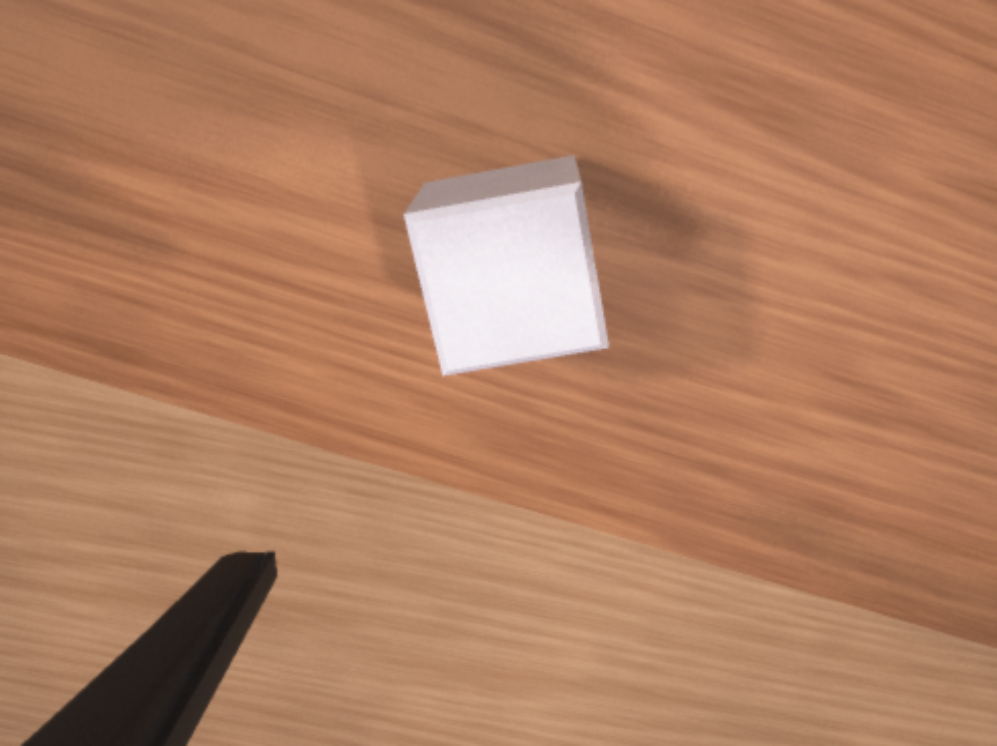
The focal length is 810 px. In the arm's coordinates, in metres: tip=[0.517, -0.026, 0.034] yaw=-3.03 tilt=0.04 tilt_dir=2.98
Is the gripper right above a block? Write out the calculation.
Block: at (506, 265)
Spot straight below the gripper: (602, 350)
Error right in the picture ~ -0.019 m
Error up in the picture ~ 0.028 m
Picture right, in the arm's axes = (cos(yaw), sin(yaw)) = (cos(-3.03), sin(-3.03)) = (-0.994, -0.111)
Picture up, in the arm's axes = (-sin(yaw), cos(yaw)) = (0.111, -0.994)
Move = error right * picture right + error up * picture up = -0.019 * (-0.994, -0.111) + 0.028 * (0.111, -0.994) = (0.022, -0.026) m
New position = tip + move = (0.517, -0.026) + (0.022, -0.026) = (0.539, -0.052) m
Length of the move = sqrt(0.022**2 + (-0.026)**2) = 0.034 m
Lined up (within 0.02 m)? 0.034 >= 0.02, so no
